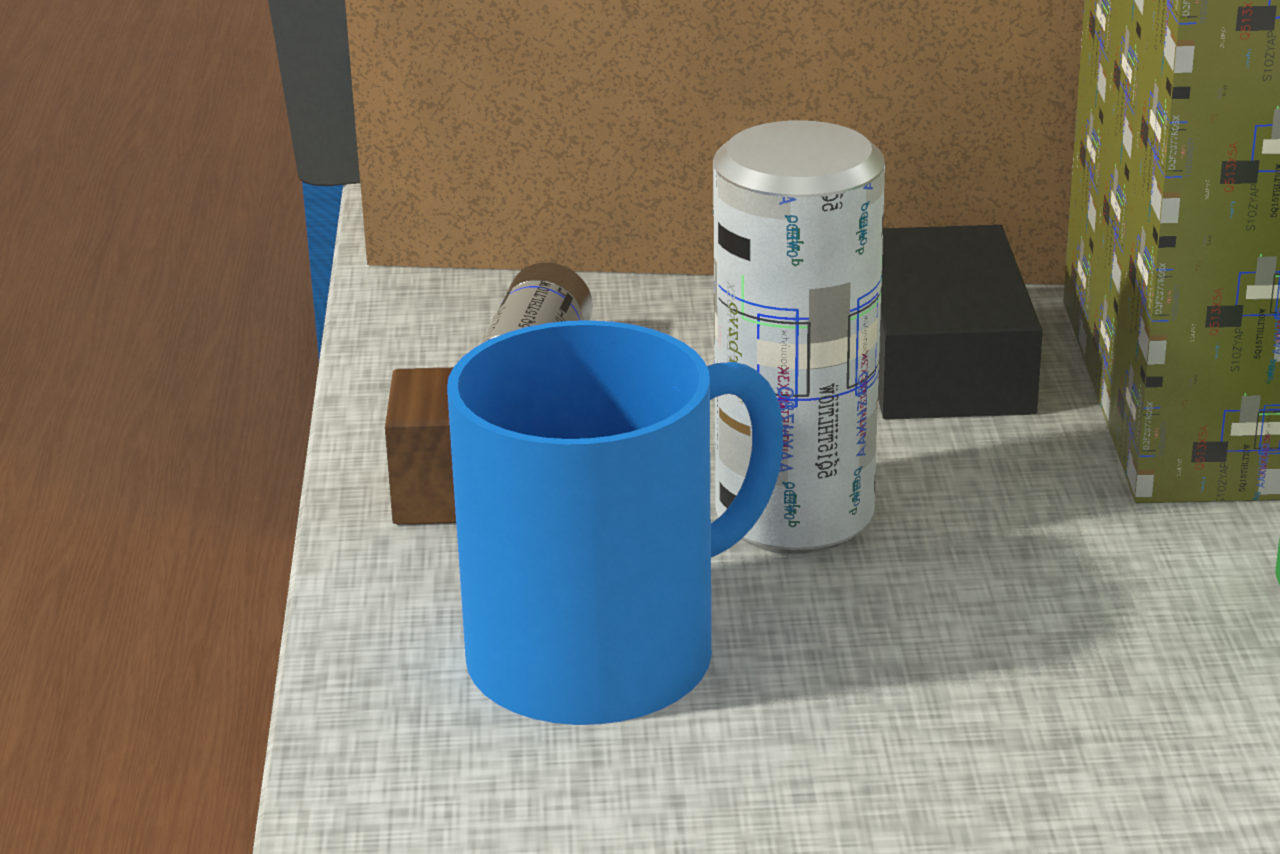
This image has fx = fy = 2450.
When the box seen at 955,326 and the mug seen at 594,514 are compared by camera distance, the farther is the box.
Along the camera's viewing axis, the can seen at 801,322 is 75.8 cm out.
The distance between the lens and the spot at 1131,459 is 83.0 cm.
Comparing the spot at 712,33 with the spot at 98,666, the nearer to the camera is the spot at 712,33.
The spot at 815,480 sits 78.6 cm from the camera.
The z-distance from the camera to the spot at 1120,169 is 83.9 cm.
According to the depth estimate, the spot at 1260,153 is 76.4 cm from the camera.
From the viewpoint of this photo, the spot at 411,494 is 81.8 cm away.
